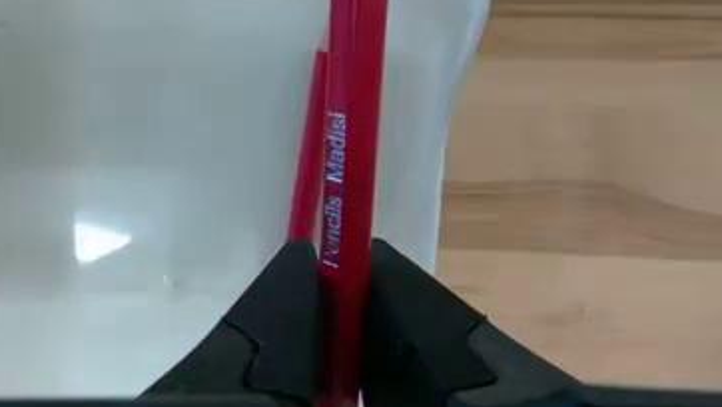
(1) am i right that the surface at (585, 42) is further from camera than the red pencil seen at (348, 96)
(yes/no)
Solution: yes
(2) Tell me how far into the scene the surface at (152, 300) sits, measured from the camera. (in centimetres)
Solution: approx. 19.4 centimetres
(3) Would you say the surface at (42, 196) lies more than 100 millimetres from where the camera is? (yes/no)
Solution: yes
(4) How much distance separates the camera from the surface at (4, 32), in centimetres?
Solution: approx. 17.9 centimetres
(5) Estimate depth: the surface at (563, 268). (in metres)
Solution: approx. 0.202 metres
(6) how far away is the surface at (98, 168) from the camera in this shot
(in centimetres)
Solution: approx. 18.8 centimetres
